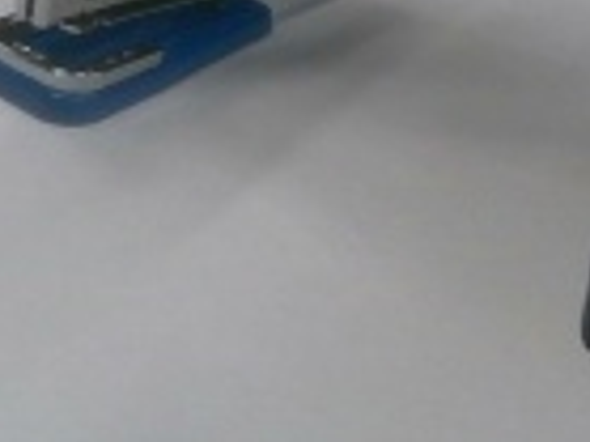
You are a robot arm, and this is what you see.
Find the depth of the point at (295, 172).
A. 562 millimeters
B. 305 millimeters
B
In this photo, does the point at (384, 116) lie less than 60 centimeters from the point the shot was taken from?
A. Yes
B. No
A
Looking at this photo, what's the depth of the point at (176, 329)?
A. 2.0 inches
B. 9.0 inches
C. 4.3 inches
B
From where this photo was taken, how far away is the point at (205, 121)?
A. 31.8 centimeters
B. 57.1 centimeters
A
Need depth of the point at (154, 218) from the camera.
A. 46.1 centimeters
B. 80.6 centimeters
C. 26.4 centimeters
C
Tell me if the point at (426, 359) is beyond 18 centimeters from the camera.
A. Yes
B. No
A
